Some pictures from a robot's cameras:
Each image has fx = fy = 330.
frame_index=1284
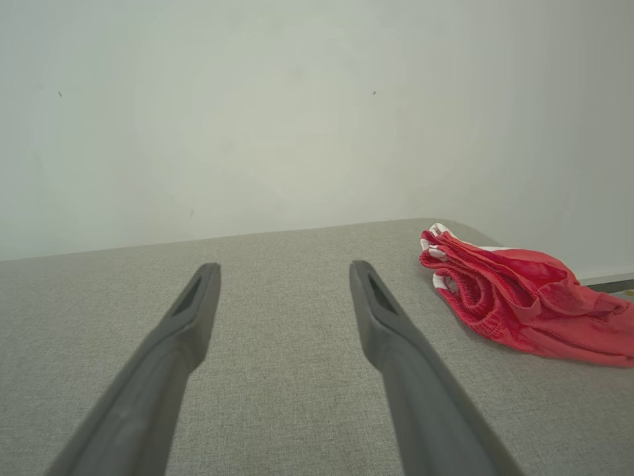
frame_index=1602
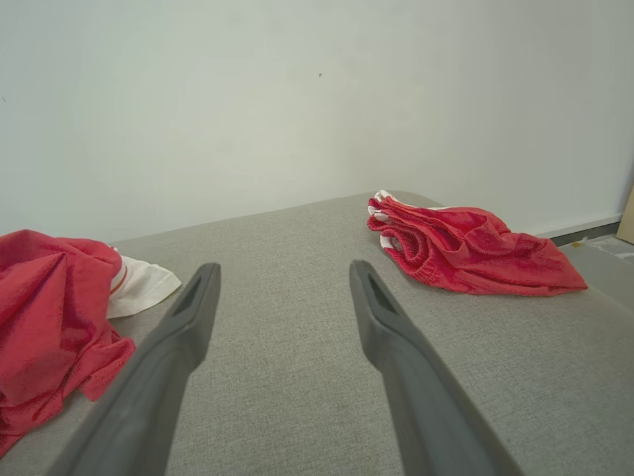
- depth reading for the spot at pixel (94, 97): 564 millimetres
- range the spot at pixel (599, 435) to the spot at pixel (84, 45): 805 millimetres
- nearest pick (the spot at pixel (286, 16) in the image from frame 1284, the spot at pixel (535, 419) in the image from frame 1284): The spot at pixel (535, 419) in the image from frame 1284
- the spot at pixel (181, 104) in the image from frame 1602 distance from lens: 604 millimetres
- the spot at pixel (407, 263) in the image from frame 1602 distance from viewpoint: 334 millimetres
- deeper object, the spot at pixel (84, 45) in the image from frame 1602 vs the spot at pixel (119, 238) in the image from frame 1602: The spot at pixel (119, 238) in the image from frame 1602
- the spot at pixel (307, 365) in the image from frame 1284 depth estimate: 251 millimetres
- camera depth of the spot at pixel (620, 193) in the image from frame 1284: 767 millimetres
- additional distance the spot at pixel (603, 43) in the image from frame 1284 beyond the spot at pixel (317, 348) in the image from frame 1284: 378 millimetres
